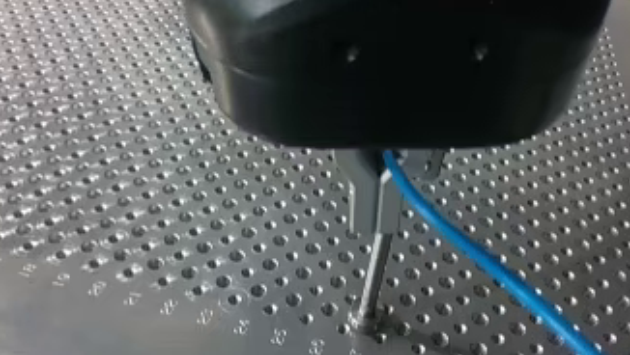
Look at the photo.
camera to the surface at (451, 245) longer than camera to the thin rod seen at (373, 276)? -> yes
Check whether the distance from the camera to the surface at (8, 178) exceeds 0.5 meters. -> no
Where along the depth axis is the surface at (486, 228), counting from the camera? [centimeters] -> 37.1 centimeters
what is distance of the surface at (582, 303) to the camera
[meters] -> 0.329 meters
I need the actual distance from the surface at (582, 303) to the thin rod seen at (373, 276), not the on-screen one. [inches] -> 5.3 inches
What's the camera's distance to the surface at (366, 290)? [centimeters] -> 29.2 centimeters
